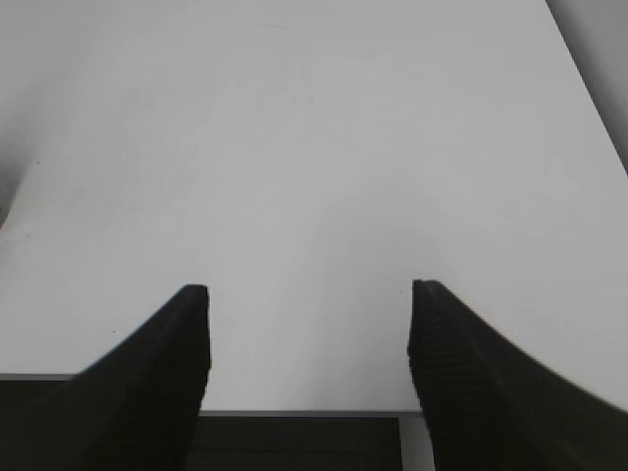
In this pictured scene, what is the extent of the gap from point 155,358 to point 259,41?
20.39 inches

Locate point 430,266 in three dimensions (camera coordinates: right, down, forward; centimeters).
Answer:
(9.0, 3.9, 38.0)

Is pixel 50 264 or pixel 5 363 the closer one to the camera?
pixel 5 363

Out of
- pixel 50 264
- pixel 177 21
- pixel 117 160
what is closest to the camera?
pixel 50 264

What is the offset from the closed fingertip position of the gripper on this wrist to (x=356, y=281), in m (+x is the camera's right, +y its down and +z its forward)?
(0.033, 0.025, 0.254)

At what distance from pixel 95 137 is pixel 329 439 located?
0.89 meters

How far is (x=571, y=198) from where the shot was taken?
411mm

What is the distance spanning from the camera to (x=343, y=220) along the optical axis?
0.41 metres

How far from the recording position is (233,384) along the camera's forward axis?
334 mm

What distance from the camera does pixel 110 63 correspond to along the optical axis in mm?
538

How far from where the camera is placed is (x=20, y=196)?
43.5 centimetres

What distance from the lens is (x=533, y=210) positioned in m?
0.41

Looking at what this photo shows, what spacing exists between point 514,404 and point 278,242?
13.12 inches

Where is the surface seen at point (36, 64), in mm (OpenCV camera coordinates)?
(-312, -170, 542)

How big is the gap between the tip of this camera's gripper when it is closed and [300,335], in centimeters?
23.9

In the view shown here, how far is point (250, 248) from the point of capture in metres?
0.40

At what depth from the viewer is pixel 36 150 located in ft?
1.53

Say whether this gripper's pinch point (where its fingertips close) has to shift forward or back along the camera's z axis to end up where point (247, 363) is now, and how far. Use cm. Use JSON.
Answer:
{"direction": "forward", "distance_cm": 22.1}

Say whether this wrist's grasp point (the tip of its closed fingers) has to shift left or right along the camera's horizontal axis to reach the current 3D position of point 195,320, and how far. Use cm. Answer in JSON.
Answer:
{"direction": "left", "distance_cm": 2.5}

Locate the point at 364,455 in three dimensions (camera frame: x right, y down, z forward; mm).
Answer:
(107, 531, 1078)

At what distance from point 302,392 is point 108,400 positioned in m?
0.28

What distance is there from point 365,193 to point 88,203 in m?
0.24

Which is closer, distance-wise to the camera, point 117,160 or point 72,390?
point 72,390

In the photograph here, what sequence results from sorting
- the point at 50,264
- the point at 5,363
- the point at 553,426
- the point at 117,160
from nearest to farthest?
the point at 553,426 < the point at 5,363 < the point at 50,264 < the point at 117,160

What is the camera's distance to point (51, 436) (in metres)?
0.06

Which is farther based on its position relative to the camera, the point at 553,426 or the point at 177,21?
the point at 177,21

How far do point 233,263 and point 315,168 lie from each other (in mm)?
118
